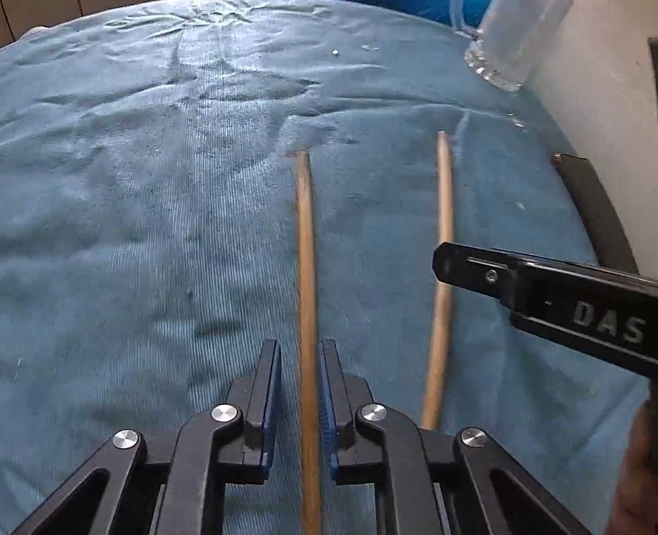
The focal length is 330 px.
**I want the depth gap: how far behind the surface at (108, 275) is the surface at (368, 111), in inches? Reply in plain English.**
In this image, the surface at (368, 111) is behind the surface at (108, 275) by roughly 3.2 inches.

**Please tell me the depth of the surface at (297, 113) as seen from the camera. (Unit: inches) Reply in plain English.**
The surface at (297, 113) is at a depth of 7.4 inches.

**Between the surface at (119, 342) and the surface at (447, 12), which is at greater depth? Reply in plain English.**
Of the surface at (119, 342) and the surface at (447, 12), the one sitting further away is the surface at (447, 12).

**Work out how far the surface at (336, 70) is from the camera's viewpoint. (Unit: inches) Reply in plain English.**
The surface at (336, 70) lies at roughly 8.6 inches from the camera.

**Depth to the surface at (193, 157), please. (Unit: inches) Reply in plain English.**
Along the camera's viewing axis, the surface at (193, 157) is 6.2 inches out.

**Tell me how far it is between the surface at (108, 275) and the surface at (297, 113). (Unit: inches) Reply in plain English.**
The surface at (108, 275) and the surface at (297, 113) are 5.7 inches apart.

**I want to know how far the surface at (119, 342) is from the surface at (447, 12). (Unit: inches) Reply in plain English.**
The distance separating the surface at (119, 342) and the surface at (447, 12) is roughly 23.9 inches.

